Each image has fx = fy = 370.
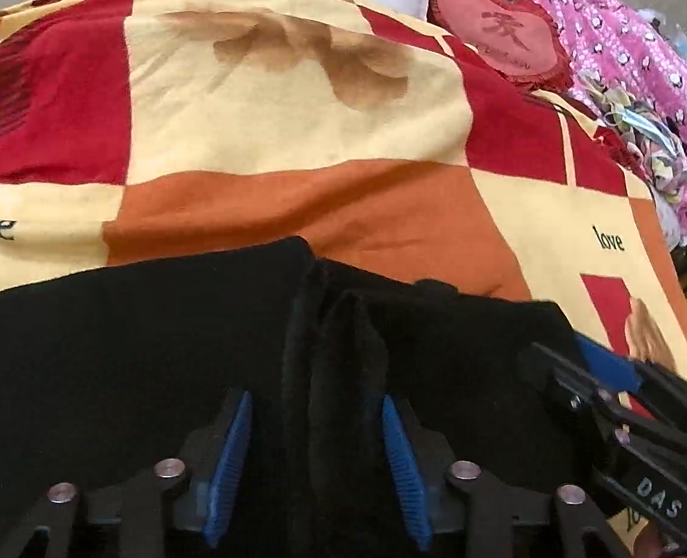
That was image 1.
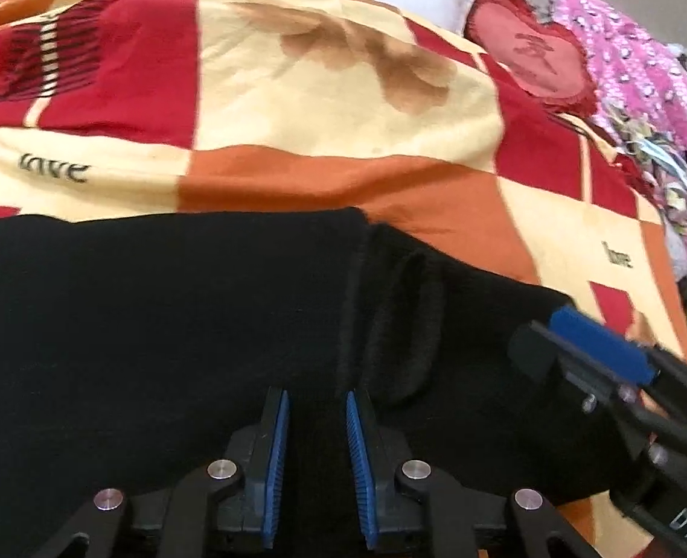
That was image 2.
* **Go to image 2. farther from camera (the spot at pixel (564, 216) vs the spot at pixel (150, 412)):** the spot at pixel (564, 216)
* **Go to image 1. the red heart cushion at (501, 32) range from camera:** 67.2 cm
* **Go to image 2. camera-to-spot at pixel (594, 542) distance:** 14.6 cm
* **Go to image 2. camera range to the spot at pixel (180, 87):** 21.7 cm
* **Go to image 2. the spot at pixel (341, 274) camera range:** 15.8 cm
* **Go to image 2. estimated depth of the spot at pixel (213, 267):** 14.5 cm
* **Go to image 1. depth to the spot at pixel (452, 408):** 13.1 cm
